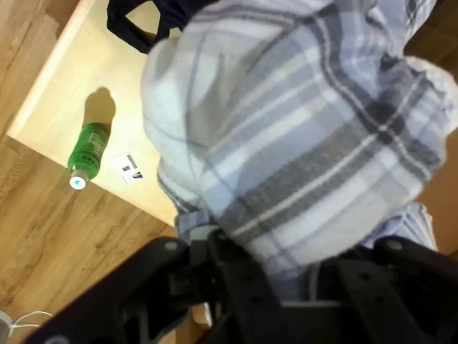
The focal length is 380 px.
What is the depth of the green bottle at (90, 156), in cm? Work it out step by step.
Actual size ≈ 6.0 cm
Endpoints: (72, 151), (101, 160)
Apparent size = √((101 − 72)² + (160 − 151)²) = 30 px
Depth = focal length × actual size / apparent size = 380 × 6.0 / 30 = 76.0 cm
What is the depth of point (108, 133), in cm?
89.8
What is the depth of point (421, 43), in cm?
107.6
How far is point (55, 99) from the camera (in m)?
0.85
